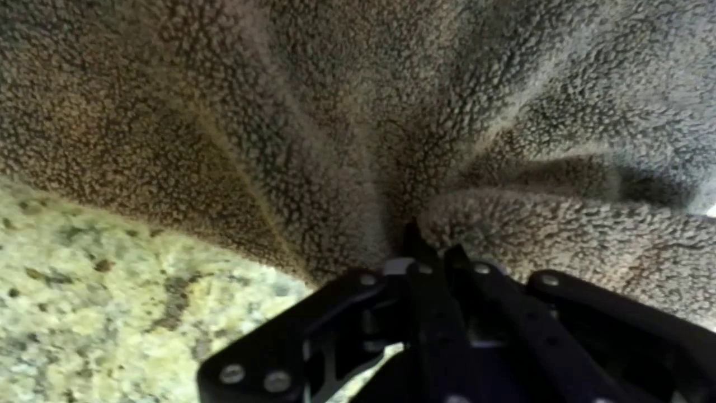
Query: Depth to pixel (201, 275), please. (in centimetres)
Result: 19.2
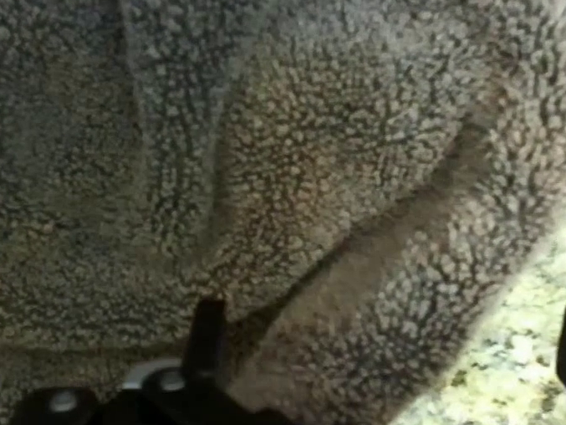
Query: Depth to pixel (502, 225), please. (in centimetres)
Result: 15.0
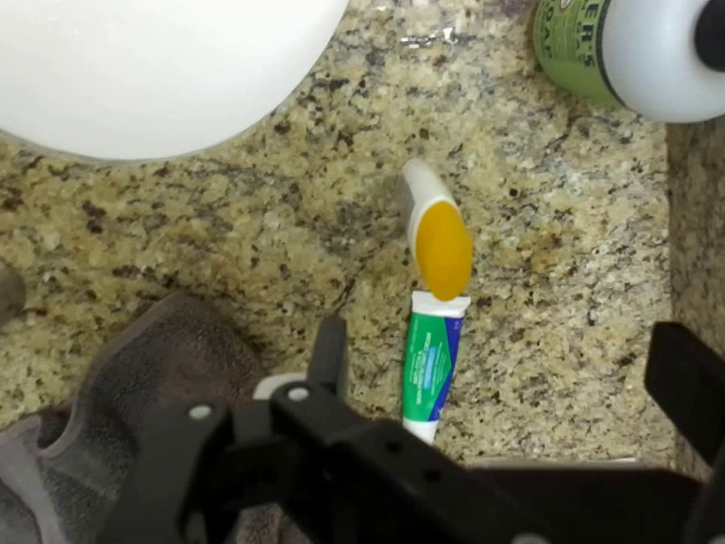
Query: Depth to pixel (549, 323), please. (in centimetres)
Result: 37.2
